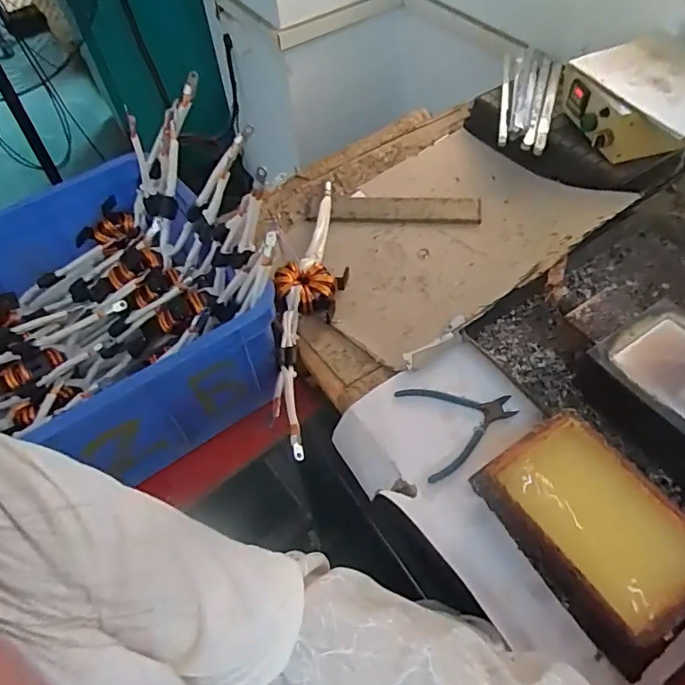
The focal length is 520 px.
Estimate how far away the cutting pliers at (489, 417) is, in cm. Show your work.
Opposite edges: (395, 397), (511, 397)
Physical size across the line of sight ≈ 14.4 cm
Size in pixels = 511 - 395 = 116 px
Depth = focal length · physical size / size in pixels = 520 · 14.4 / 116 = 64.6 cm
